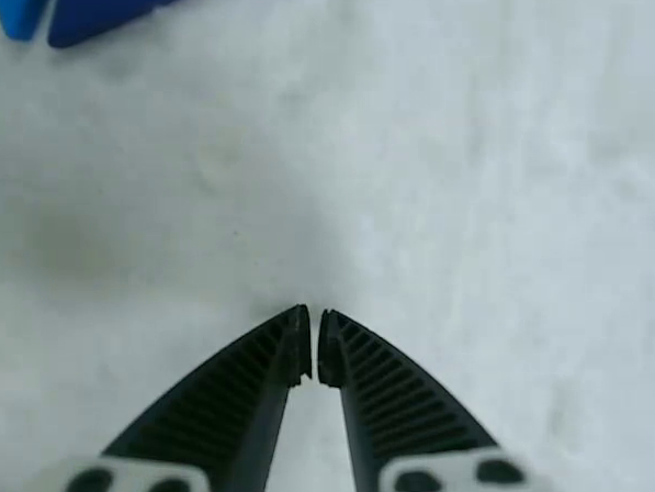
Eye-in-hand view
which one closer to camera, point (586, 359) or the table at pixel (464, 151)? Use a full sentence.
Between point (586, 359) and the table at pixel (464, 151), the one that comes first in depth is the table at pixel (464, 151).
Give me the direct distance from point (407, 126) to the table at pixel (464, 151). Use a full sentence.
Measured point to point, point (407, 126) and the table at pixel (464, 151) are 14 millimetres apart.
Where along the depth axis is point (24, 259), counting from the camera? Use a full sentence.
Point (24, 259) is at a depth of 122 millimetres.
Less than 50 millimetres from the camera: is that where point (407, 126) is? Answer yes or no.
no
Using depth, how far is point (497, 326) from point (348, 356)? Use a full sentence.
Going straight from point (497, 326) to point (348, 356) covers 47 millimetres.
